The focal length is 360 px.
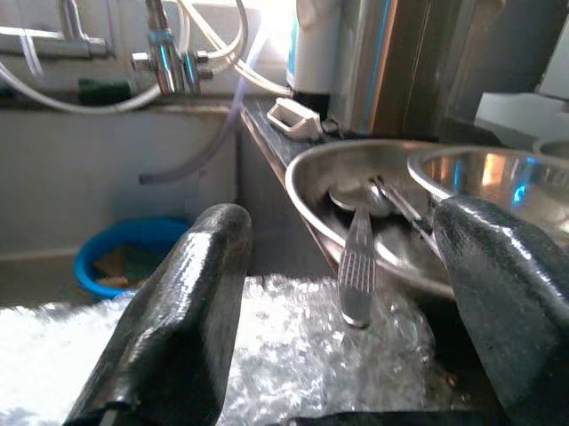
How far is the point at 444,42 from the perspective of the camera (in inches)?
13.11

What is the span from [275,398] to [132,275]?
41.7cm

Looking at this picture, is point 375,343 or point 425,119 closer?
point 375,343

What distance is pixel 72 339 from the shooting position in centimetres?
10.9

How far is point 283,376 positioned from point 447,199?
66 millimetres

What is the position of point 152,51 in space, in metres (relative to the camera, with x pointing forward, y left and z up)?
(0.316, 0.116, 0.138)

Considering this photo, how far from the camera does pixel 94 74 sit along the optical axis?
1.518 ft

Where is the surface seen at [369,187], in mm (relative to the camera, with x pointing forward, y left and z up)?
(240, -57, 13)

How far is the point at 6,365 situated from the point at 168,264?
0.072 meters

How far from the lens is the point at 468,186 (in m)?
0.206

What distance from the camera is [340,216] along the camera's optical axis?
0.212 meters

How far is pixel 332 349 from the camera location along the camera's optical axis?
0.346 feet

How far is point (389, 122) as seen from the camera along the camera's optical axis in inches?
13.93

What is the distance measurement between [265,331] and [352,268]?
3.7cm

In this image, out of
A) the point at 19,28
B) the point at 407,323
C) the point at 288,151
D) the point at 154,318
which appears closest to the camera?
the point at 154,318

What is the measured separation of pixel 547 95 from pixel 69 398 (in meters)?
0.597

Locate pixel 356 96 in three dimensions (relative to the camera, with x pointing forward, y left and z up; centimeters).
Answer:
(35.2, -7.2, 10.9)

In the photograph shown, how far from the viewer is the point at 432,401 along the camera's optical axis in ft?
0.317

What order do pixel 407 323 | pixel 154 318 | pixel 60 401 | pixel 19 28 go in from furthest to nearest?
pixel 19 28 > pixel 407 323 > pixel 60 401 > pixel 154 318

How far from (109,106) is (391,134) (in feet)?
1.120

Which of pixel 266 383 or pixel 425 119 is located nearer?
pixel 266 383

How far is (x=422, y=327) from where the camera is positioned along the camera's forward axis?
11.4 centimetres

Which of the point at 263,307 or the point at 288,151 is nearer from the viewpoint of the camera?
the point at 263,307
